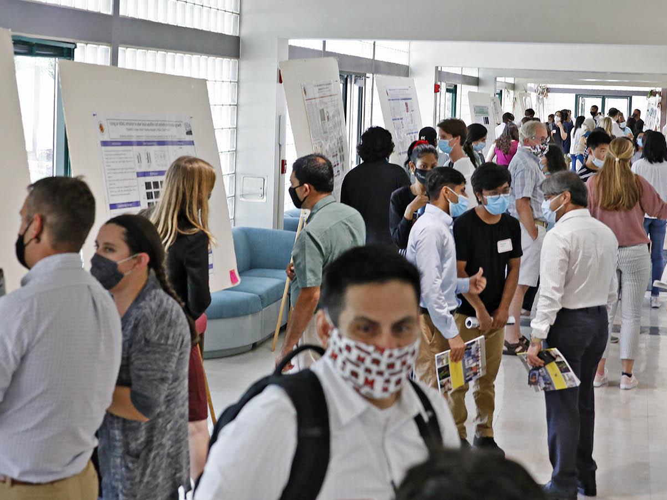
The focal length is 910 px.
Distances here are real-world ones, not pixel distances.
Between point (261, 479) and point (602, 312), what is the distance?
340 cm

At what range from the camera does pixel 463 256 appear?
5012 millimetres

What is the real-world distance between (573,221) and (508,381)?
9.30 feet

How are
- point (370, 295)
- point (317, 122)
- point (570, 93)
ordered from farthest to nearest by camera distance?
point (570, 93), point (317, 122), point (370, 295)

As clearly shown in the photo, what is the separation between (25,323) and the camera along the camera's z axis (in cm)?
242

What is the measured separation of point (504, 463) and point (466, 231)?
3.95m

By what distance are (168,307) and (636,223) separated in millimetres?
4541

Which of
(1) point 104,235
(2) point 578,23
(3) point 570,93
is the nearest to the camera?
(1) point 104,235

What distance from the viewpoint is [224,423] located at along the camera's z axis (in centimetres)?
171

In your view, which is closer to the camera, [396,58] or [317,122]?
[317,122]

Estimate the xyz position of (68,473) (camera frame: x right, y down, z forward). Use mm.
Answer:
(-763, 643, 2623)

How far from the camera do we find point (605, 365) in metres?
7.44

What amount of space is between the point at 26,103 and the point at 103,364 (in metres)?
3.58

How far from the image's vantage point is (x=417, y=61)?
49.6 feet

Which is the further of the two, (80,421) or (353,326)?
(80,421)

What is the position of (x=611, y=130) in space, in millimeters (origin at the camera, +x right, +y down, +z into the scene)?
(6164, -2655, 20284)

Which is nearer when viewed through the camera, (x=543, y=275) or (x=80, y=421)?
(x=80, y=421)

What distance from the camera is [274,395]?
1.63 m

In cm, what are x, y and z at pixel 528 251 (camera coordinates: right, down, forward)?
(162, 1, 762)

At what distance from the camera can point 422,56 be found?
49.6 ft

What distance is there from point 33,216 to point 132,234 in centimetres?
55

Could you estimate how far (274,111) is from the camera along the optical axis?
362 inches

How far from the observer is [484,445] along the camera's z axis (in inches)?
211
